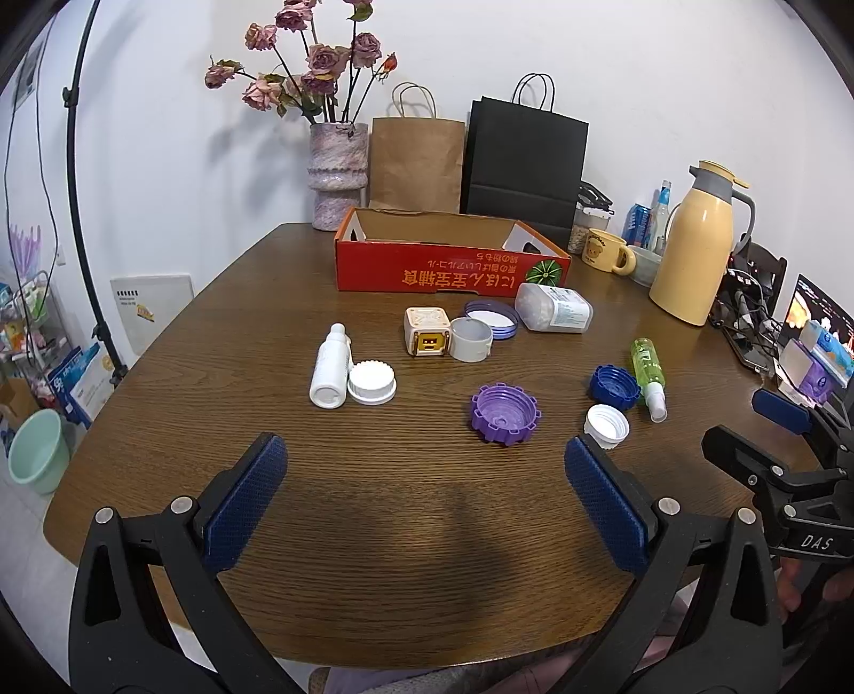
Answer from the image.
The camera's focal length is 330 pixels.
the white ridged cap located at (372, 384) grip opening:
3.8 cm.
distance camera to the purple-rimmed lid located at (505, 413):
24.8 cm.
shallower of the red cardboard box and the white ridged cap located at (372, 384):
The white ridged cap.
